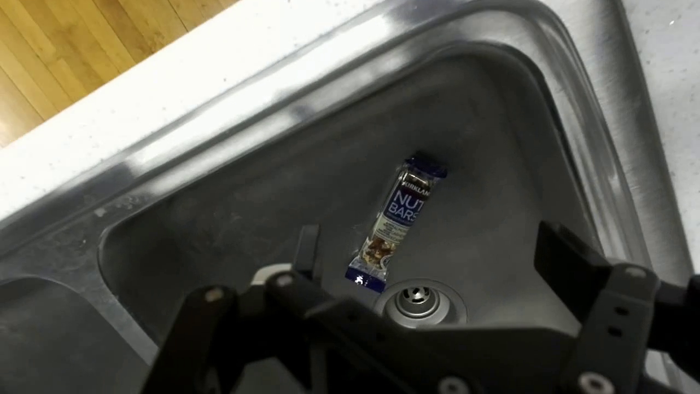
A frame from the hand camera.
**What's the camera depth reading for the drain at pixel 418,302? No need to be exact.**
Roughly 46 cm.

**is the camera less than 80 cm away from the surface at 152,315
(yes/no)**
Yes.

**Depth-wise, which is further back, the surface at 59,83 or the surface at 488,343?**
the surface at 59,83

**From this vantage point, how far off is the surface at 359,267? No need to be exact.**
44 cm or so.

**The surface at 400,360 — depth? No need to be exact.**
Its depth is about 8 cm.

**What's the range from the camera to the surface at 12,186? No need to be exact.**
Somewhere near 27 cm.

